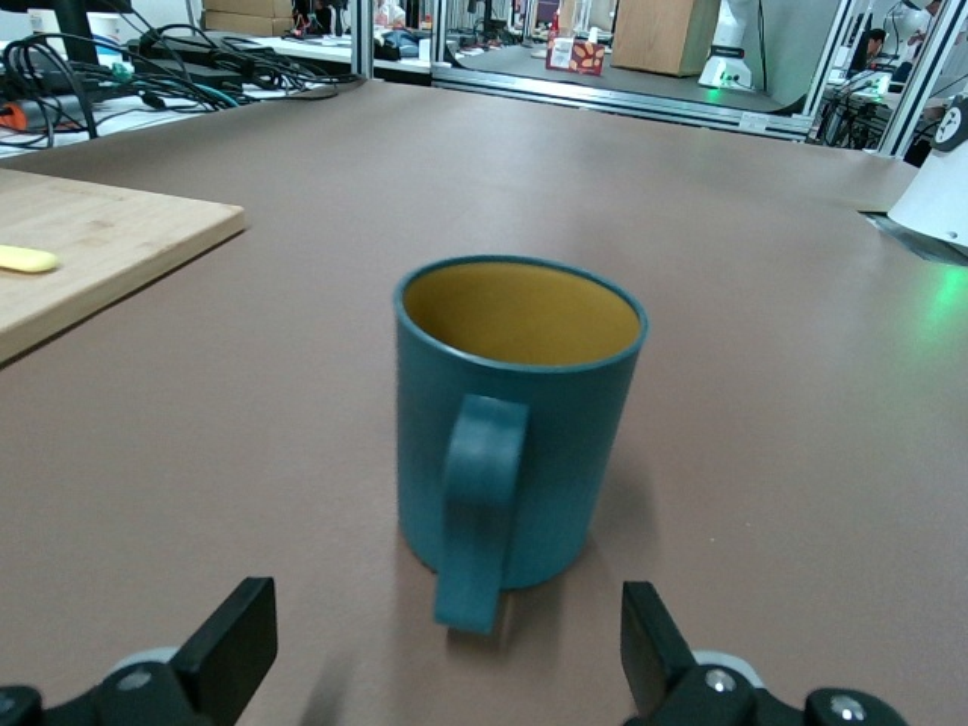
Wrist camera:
**How much is the width of the cup at (519, 348), in inches?**
2.7

**Say which is more distant from the camera: the cutting board or the cup at (519, 348).**
cutting board

**Give me the longest visible dimension of the cup at (519, 348). In inches, please.**
4.6

